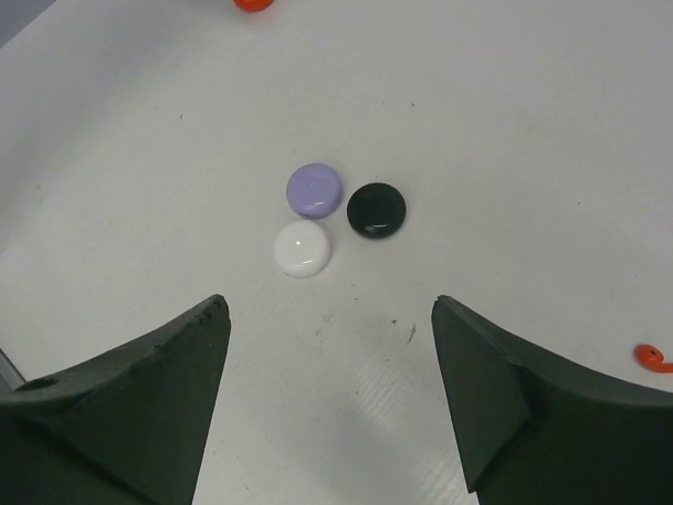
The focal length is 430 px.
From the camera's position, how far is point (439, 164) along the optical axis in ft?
1.24

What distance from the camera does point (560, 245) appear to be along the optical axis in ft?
1.11

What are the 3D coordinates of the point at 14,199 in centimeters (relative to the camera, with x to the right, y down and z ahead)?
(-33.2, -5.5, 43.9)

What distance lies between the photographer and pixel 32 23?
0.54 metres

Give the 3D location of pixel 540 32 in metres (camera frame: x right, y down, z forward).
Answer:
(0.198, -0.213, 0.413)

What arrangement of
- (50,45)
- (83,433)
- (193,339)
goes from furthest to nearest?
1. (50,45)
2. (193,339)
3. (83,433)

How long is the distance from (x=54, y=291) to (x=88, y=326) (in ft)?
0.18

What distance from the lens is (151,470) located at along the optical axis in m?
0.09

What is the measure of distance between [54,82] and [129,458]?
559mm

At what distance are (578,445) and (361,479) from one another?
27.1cm

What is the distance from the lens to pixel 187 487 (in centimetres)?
10.8

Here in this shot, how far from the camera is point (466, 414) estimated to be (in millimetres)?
114

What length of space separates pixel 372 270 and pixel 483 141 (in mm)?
153

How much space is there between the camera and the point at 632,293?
0.32 m

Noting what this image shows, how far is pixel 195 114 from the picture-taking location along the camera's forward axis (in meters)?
0.44

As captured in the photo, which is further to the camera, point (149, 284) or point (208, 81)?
point (208, 81)

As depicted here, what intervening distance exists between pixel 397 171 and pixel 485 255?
10.6cm

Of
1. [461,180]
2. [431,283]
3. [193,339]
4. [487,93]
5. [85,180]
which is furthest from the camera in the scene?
[85,180]

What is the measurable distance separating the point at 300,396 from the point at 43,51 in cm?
51.8

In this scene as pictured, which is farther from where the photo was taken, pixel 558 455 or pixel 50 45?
pixel 50 45

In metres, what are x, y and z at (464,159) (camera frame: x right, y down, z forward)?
(0.112, -0.081, 0.376)

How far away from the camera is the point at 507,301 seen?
1.077 feet

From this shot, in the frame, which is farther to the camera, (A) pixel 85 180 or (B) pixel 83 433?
(A) pixel 85 180
